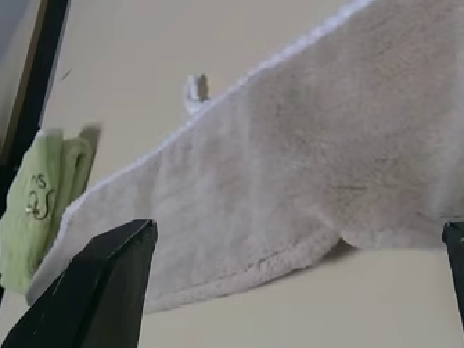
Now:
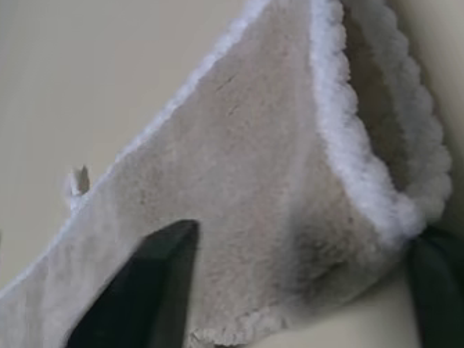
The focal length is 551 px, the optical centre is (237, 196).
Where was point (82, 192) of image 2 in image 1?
[202, 98]
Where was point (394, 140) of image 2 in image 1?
out of view
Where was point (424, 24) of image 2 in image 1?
out of view
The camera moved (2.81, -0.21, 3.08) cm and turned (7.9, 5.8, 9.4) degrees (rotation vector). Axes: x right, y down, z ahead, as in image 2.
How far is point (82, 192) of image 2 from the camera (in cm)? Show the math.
Match in image 1: (202, 98)
Lens distortion: small
With the camera's turn undone = (202, 98) rotated by (-7.9, -5.8, -9.4) degrees = (137, 186)
Parallax in x = 137 - 82 = 55 px
Pixels from centre = 137 - 237 = -100 px
Depth = (focal length * move right - pixels from centre * move ahead) / parallax = (551 * 2.81 - (-100) * 3.08) / 55 = (1548.31 - (-308)) / 55 = 1856.31 / 55 = 33.8 cm
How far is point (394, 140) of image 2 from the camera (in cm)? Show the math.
Match in image 1: out of view, so can't triangulate
Depth ~ 12.8 cm
